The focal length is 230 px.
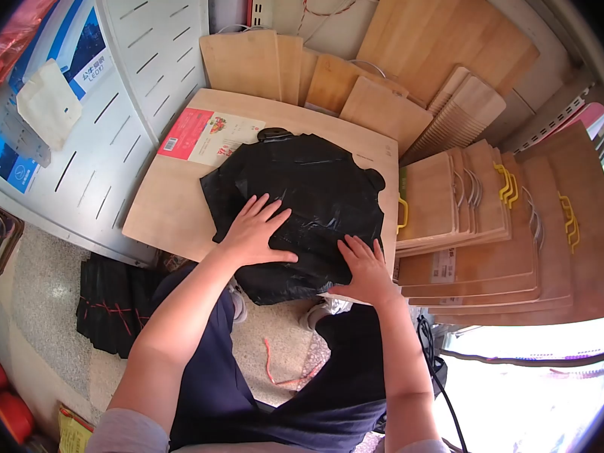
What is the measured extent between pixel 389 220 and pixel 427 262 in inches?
10.24

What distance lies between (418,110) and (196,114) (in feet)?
2.14

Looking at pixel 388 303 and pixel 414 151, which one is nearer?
pixel 388 303

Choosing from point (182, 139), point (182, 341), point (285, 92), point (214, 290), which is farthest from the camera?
point (285, 92)

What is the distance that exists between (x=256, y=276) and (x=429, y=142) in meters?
0.70

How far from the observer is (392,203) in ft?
1.92

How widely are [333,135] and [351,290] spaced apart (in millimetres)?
427

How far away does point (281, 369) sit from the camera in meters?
0.75

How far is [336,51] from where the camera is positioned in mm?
555

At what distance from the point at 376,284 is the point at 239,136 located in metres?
0.49

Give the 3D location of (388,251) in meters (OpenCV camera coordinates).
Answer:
(0.211, 0.062, 0.538)

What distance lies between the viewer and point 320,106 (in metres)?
0.69

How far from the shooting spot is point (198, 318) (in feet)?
1.04

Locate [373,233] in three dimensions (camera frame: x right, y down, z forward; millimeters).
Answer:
(163, 16, 516)

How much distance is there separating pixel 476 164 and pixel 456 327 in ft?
2.05

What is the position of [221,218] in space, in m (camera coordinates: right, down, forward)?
(-0.168, -0.017, 0.464)

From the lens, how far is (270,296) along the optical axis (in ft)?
1.52

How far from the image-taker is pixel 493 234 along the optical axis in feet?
1.43

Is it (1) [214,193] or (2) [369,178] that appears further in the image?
(2) [369,178]

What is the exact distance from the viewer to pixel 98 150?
0.33 metres

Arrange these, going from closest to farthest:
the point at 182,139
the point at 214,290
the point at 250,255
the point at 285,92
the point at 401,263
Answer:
the point at 214,290
the point at 250,255
the point at 182,139
the point at 285,92
the point at 401,263

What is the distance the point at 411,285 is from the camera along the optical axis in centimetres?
70.3

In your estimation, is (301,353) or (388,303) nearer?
(388,303)
